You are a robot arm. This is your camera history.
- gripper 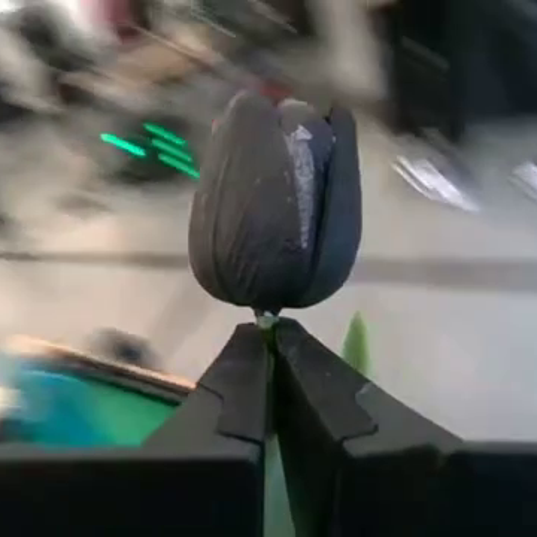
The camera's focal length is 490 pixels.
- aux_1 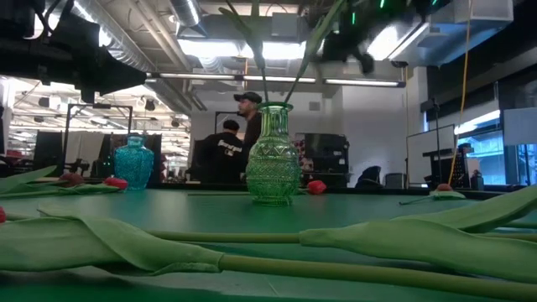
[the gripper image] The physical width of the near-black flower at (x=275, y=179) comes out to 0.035 m.
